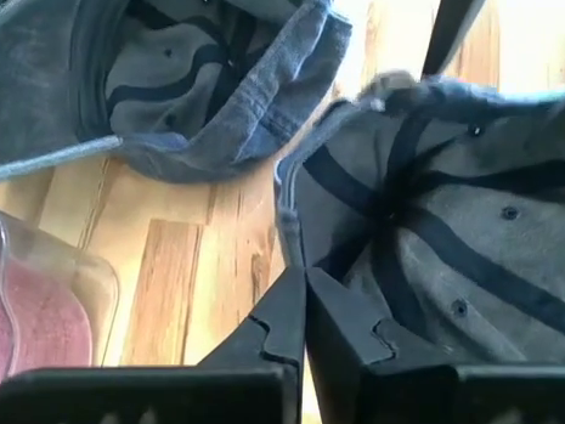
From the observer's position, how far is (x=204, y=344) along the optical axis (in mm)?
237

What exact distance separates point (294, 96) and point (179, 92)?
0.093m

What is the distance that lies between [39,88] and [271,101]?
194 millimetres

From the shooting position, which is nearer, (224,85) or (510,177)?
(510,177)

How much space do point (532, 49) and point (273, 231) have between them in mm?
205

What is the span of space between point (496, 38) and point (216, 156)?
0.203 metres

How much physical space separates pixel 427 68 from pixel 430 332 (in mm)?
129

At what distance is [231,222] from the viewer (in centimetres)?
25.8

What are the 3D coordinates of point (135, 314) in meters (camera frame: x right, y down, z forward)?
(-0.095, 0.066, 0.250)

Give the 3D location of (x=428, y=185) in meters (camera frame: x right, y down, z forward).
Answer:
(0.075, -0.014, 0.207)

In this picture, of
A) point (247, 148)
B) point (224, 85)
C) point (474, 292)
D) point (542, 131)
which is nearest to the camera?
point (542, 131)

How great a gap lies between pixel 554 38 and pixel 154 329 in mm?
317

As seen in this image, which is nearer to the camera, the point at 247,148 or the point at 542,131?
the point at 542,131

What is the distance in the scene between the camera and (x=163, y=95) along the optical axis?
11.17 inches

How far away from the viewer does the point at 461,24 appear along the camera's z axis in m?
0.143

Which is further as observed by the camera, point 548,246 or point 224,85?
point 224,85

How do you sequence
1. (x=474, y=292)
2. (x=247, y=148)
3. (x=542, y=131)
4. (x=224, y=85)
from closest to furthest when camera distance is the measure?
(x=542, y=131), (x=474, y=292), (x=247, y=148), (x=224, y=85)

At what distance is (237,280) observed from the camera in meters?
0.246

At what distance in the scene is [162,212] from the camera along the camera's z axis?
268mm

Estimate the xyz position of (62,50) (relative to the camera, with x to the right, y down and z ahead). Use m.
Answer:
(-0.166, -0.122, 0.290)

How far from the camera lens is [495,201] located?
20.7 cm

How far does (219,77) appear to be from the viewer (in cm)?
26.5

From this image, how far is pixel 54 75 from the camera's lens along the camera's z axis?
29.3 centimetres
